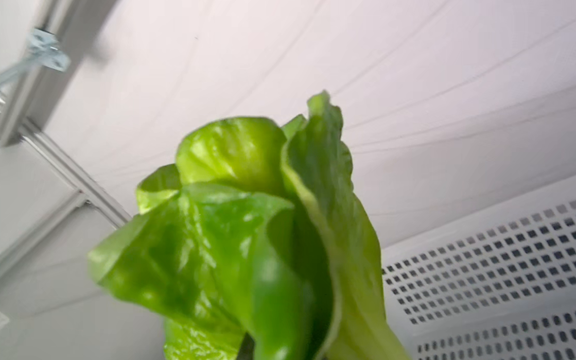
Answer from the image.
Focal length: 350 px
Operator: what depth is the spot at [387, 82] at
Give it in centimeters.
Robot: About 42.0 cm.
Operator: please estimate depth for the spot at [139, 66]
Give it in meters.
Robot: About 0.512 m.
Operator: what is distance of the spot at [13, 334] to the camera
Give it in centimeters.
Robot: About 64.0 cm.
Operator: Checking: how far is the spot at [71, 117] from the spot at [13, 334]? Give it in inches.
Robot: About 15.2 in.
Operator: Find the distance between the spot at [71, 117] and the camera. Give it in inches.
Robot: About 26.3 in.
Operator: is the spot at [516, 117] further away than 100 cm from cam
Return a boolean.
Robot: False
